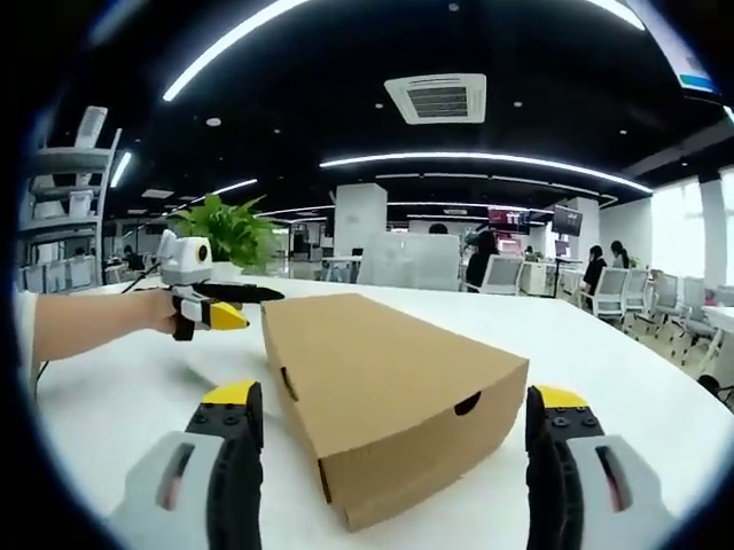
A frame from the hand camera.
what is distance of the shoe box at (384, 395) to the camera
A. 0.17 meters
B. 0.12 meters
B. 0.12 meters
Do you think pixel (366, 150) or pixel (590, 303) is closer to the camera?
A. pixel (590, 303)
B. pixel (366, 150)
A. pixel (590, 303)
between pixel (489, 148) and pixel (313, 248) which is further from camera
A. pixel (313, 248)
B. pixel (489, 148)
A. pixel (313, 248)
Need to know the nearer one: pixel (388, 376) or pixel (336, 117).
A. pixel (336, 117)
B. pixel (388, 376)
B. pixel (388, 376)
Please tell me the depth of pixel (544, 336) as seen from the camera.
A. 1.08 meters
B. 0.44 meters
C. 1.70 meters
D. 0.69 meters
B. 0.44 meters
Estimate the true distance between pixel (336, 117) and the shoe box at (384, 395).
A. 2.02 meters
B. 3.30 meters
B. 3.30 meters
